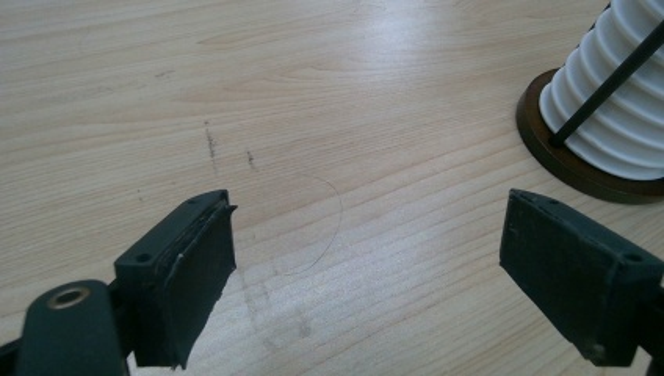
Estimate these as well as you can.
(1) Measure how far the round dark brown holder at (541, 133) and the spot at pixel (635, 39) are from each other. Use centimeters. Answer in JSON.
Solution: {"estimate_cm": 6.6}
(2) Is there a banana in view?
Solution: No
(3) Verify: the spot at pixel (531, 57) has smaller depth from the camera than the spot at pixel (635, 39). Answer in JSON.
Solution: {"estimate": false}
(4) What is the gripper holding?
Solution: Nothing
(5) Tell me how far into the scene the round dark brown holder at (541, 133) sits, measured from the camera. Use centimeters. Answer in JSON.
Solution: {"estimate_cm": 21.0}
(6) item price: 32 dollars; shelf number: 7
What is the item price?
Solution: 32 dollars
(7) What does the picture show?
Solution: Two dark gripper fingers are open above a light wood-grain surface, with a ribbed white object on a round dark brown base at the upper right.
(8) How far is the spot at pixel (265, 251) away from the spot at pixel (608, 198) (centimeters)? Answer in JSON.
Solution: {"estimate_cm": 19.8}
